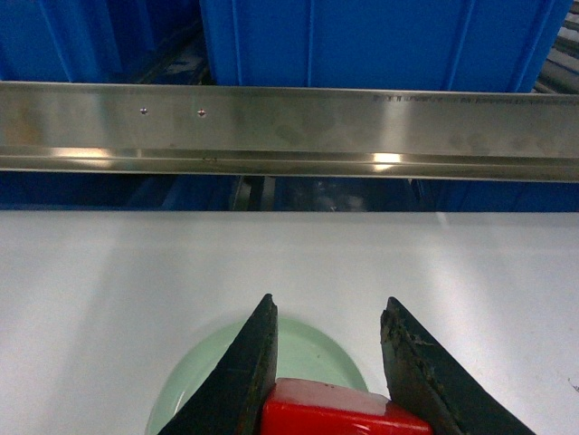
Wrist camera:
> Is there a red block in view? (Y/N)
Y
